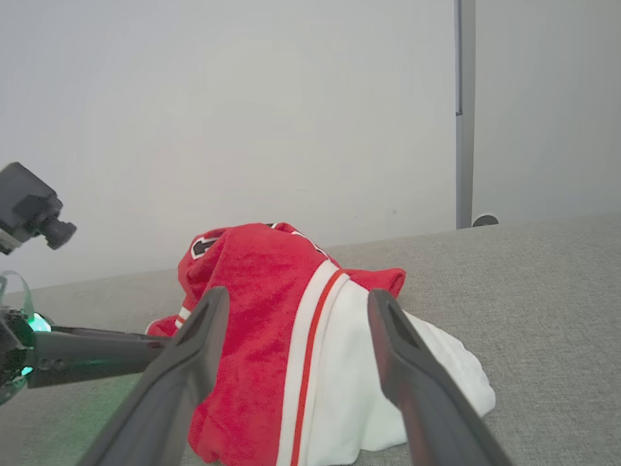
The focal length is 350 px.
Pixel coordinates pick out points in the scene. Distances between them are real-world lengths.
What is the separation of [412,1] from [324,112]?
0.618 feet

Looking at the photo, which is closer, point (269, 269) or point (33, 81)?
point (269, 269)

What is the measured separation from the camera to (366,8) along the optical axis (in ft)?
1.61

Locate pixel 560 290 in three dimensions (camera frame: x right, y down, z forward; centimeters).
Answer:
(19.6, 4.5, 28.3)

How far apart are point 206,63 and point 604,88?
0.60 m

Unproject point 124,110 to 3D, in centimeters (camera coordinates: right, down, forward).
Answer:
(-29.8, -19.6, 54.9)

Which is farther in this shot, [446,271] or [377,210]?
[377,210]

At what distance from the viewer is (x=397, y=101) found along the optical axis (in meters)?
0.54

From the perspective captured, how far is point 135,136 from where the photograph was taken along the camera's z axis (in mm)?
563

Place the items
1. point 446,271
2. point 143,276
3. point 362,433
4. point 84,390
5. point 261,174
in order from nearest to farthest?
point 362,433, point 84,390, point 446,271, point 143,276, point 261,174

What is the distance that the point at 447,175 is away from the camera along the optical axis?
1.916 ft

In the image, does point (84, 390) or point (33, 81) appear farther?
point (33, 81)

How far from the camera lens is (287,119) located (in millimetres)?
551

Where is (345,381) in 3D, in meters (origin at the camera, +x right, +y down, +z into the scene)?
(0.018, 0.079, 0.187)

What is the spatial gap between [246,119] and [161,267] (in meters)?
0.32

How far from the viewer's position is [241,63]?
0.52 m

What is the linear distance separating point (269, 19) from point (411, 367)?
0.54 m

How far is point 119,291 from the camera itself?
0.42 metres

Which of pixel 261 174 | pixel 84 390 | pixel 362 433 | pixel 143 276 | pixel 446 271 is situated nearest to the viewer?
pixel 362 433

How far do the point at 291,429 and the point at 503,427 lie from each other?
4.52 inches

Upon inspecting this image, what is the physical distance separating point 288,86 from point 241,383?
1.499 ft

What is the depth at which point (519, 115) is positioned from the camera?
56.1 centimetres

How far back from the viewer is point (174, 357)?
7.8cm
